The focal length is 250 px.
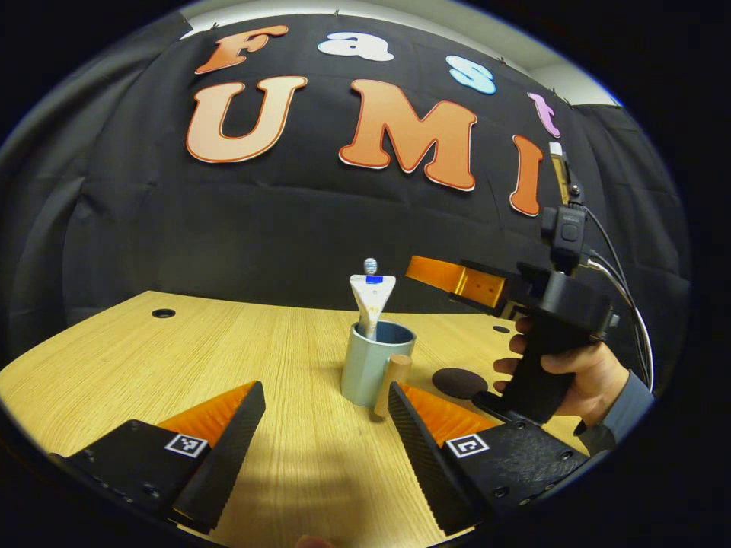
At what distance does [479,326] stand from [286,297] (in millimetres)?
569

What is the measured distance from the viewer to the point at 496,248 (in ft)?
2.240

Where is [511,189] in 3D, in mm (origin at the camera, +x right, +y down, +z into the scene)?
(479, -298, 634)

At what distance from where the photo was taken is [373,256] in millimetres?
620

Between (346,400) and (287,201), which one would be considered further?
(287,201)

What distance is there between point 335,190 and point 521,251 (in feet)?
2.079

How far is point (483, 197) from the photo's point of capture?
63.1cm

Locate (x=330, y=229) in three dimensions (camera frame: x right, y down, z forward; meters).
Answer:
(-0.081, -0.122, 0.573)

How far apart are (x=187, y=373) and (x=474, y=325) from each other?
71.6cm

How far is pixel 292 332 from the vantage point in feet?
1.568

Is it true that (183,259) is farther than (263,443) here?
Yes

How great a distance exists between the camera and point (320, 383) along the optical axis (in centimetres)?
31.9

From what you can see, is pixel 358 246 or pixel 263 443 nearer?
pixel 263 443

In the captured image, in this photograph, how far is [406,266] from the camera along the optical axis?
648 millimetres

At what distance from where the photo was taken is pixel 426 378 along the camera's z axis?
363mm

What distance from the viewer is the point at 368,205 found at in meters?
0.575

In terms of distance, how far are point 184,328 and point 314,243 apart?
373 millimetres
